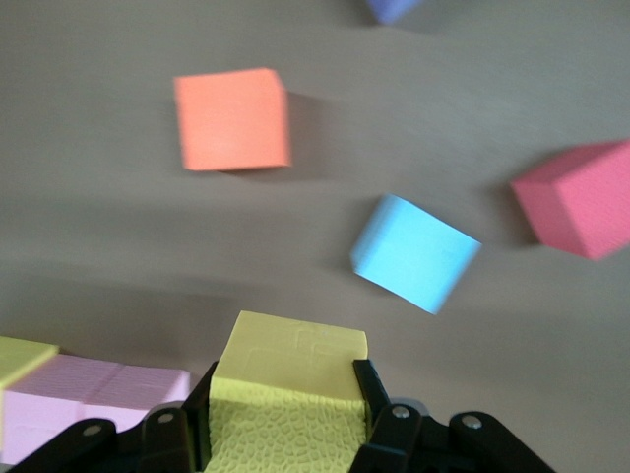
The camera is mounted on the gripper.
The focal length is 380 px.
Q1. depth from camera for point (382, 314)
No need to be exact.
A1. Approximately 0.33 m.

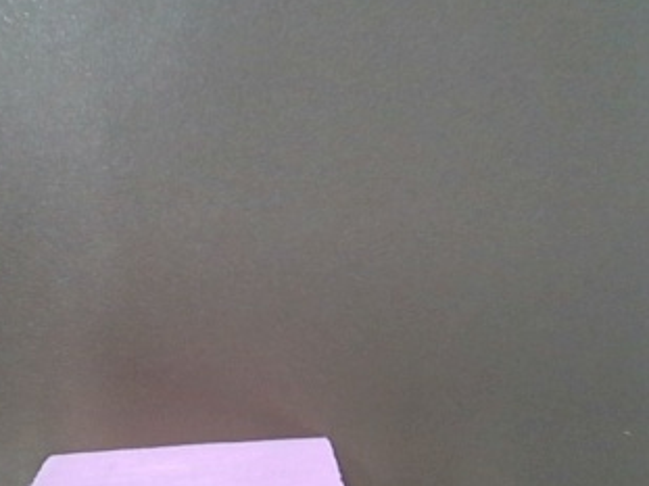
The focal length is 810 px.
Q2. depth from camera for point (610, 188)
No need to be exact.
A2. Approximately 0.18 m.

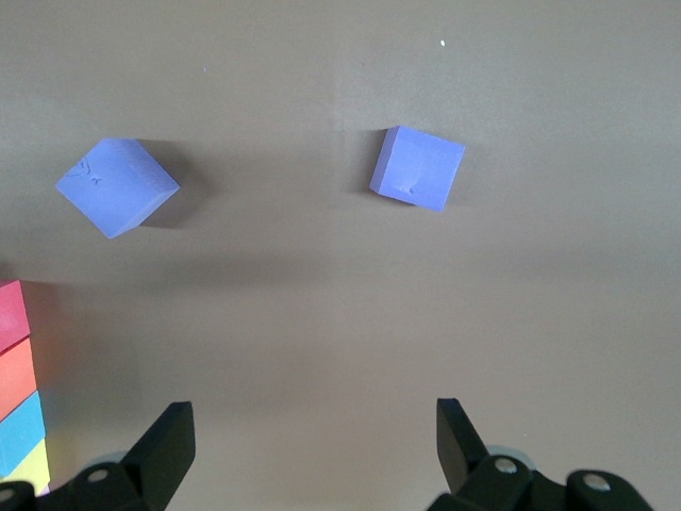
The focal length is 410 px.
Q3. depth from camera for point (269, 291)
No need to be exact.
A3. Approximately 0.43 m.

